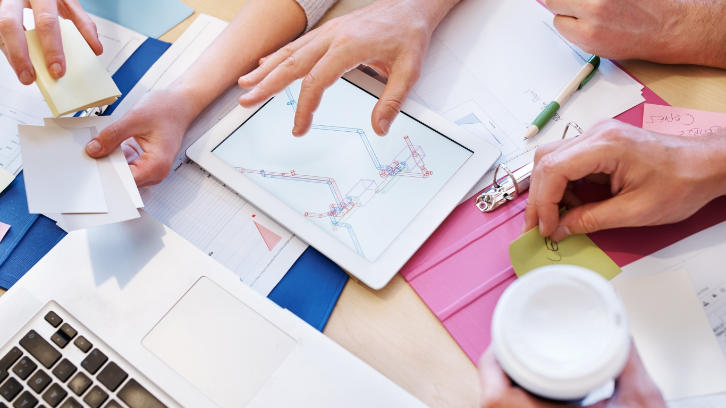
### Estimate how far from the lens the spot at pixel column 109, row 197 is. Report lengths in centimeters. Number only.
45.8

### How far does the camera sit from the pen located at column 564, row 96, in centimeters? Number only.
55.3

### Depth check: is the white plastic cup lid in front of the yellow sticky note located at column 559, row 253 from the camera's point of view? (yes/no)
Yes.

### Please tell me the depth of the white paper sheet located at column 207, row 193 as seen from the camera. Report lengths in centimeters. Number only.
54.1

